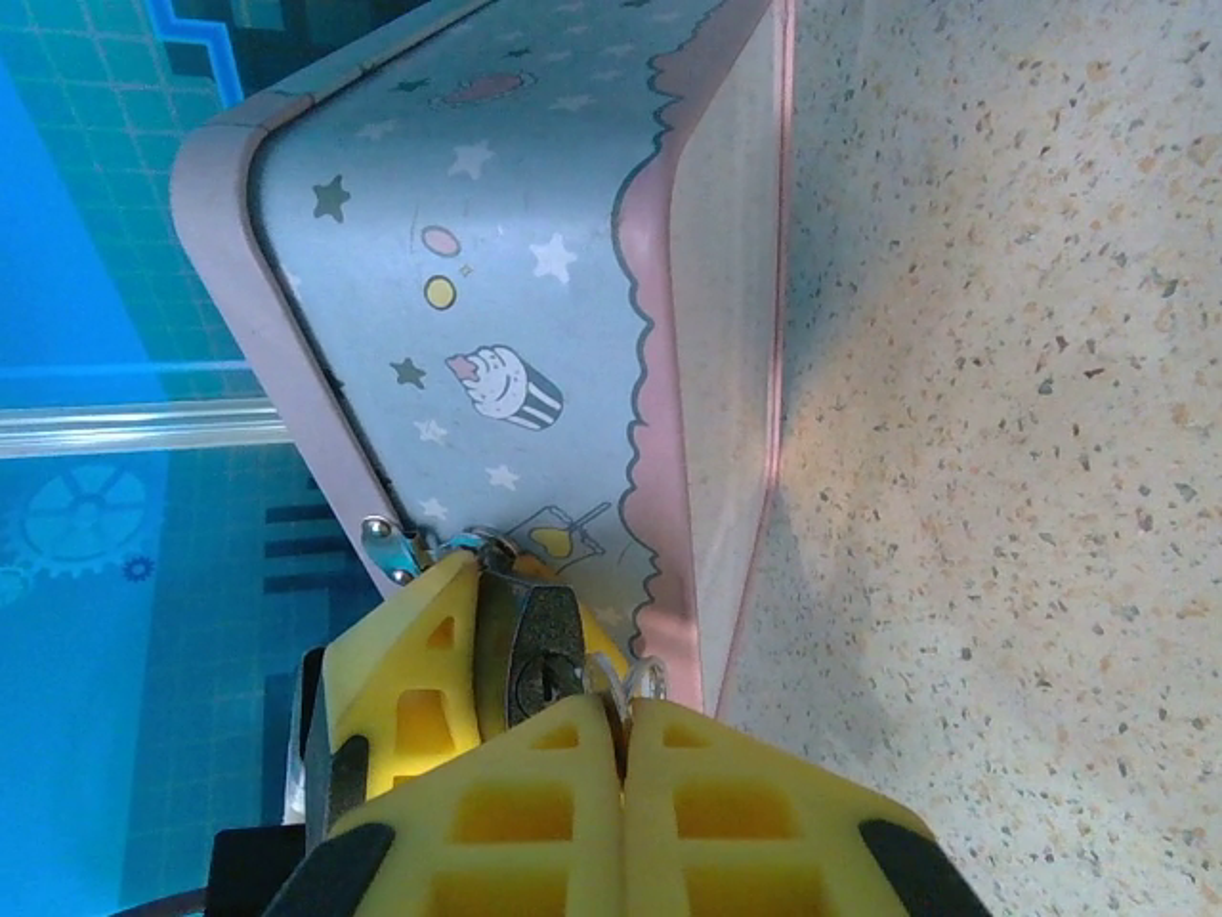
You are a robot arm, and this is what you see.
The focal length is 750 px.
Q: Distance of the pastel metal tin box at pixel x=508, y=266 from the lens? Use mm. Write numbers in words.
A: One hundred three millimetres
